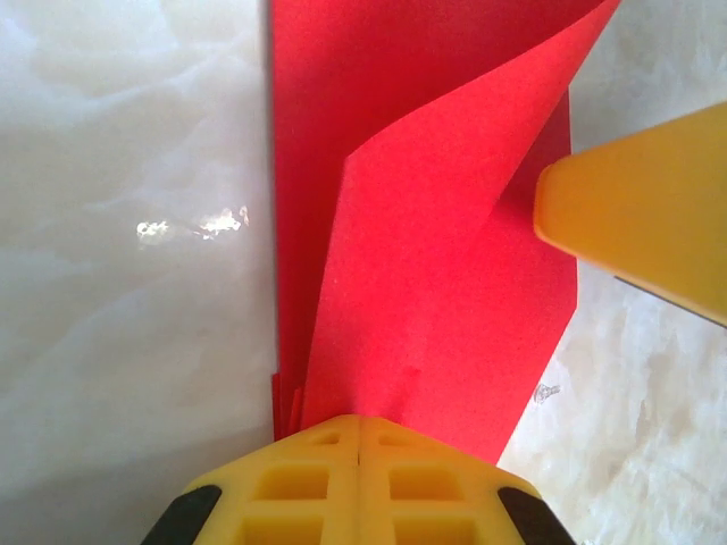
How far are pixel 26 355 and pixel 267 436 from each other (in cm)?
4.2

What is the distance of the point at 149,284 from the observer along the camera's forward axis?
0.071 meters

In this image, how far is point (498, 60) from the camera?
0.116 m

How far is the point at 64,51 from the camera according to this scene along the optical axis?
2.44 inches

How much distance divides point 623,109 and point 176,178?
151 mm

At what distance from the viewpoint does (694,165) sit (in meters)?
0.061

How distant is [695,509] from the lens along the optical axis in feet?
0.742

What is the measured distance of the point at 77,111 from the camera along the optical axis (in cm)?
6.3

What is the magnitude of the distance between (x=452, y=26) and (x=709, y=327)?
0.668 ft

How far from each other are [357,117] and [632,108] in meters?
0.118

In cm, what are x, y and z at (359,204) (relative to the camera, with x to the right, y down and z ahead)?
(0.1, -1.5, 9.4)

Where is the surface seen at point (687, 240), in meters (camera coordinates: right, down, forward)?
(0.046, -0.005, 0.061)

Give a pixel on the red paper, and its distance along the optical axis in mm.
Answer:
(432, 250), 106 mm

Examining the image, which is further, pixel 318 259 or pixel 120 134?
pixel 318 259

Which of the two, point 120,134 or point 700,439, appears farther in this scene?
point 700,439

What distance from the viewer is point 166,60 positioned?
0.069m

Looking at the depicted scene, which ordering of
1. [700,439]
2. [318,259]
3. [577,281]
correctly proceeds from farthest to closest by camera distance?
[700,439]
[577,281]
[318,259]

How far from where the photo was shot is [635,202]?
68mm
